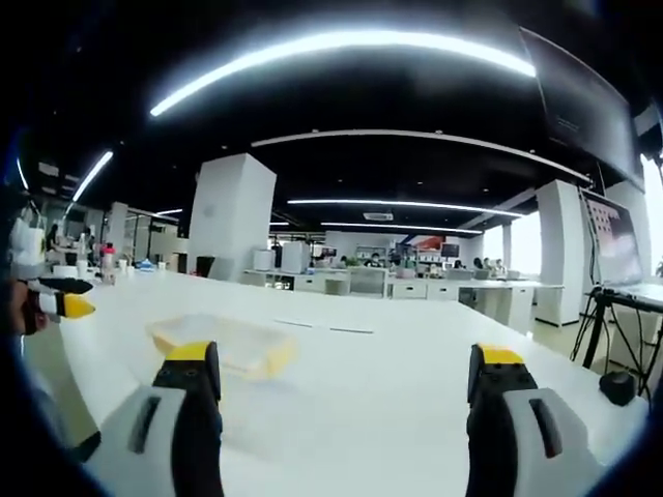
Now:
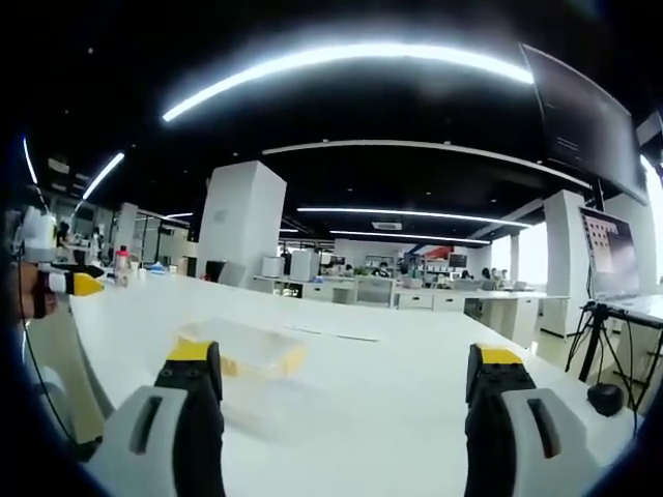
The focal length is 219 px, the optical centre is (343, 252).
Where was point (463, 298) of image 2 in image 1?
[457, 288]
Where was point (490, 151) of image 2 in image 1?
[482, 141]
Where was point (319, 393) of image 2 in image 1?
[313, 394]
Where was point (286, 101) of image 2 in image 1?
[275, 92]
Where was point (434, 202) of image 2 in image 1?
[426, 192]
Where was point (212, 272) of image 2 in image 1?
[203, 268]
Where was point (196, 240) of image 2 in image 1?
[186, 236]
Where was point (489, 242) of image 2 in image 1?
[481, 232]
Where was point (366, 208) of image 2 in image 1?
[357, 199]
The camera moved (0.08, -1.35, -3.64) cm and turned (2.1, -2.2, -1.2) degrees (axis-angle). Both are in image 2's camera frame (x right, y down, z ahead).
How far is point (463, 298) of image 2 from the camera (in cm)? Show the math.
Same point in image 1: (457, 288)
Lens distortion: too large to triangulate
Depth ≈ 224.5 cm
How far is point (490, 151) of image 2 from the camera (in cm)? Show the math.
Same point in image 1: (482, 141)
Lens distortion: too large to triangulate
Depth ≈ 234.9 cm
